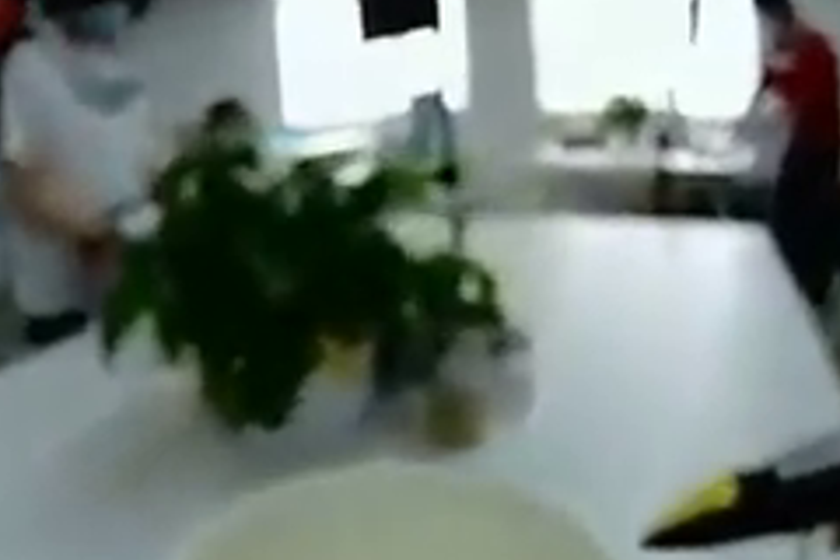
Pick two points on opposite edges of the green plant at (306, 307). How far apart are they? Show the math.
Physical span ≈ 24.2 cm
Opposite edges: (293, 411), (325, 164)
Span in the image = √((325 - 293)² + (411 - 164)²) = 249 px
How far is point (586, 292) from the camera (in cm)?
122.6
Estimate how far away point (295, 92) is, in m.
5.89
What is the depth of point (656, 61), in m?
4.67
